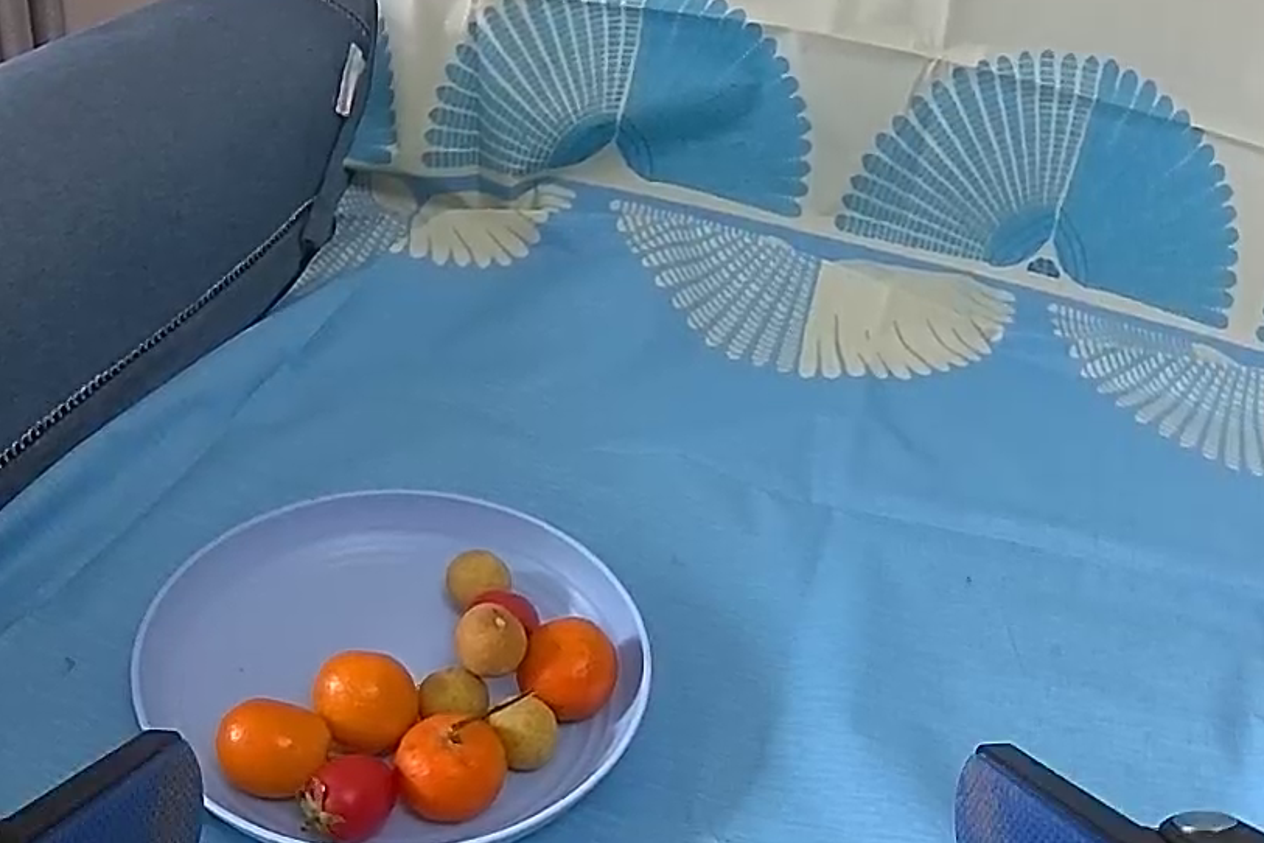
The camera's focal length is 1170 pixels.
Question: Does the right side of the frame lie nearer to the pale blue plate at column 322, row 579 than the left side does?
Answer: No.

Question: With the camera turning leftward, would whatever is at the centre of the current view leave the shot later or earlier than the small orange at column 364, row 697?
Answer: Earlier.

